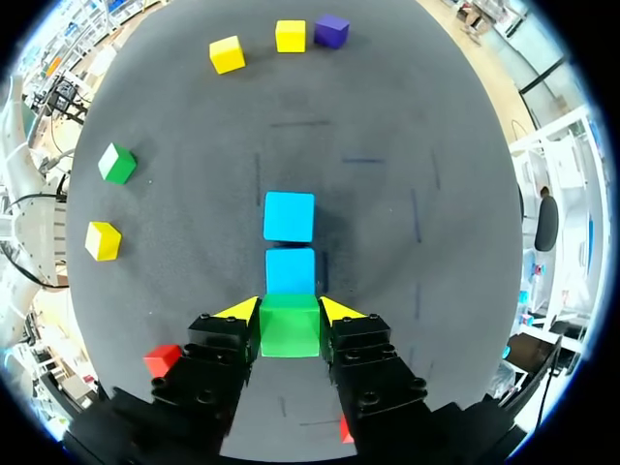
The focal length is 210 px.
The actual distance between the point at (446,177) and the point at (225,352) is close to 211mm.
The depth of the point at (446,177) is 152mm.
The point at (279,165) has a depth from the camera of 156mm.
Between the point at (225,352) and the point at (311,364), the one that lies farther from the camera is the point at (311,364).
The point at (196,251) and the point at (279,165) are 98mm apart.
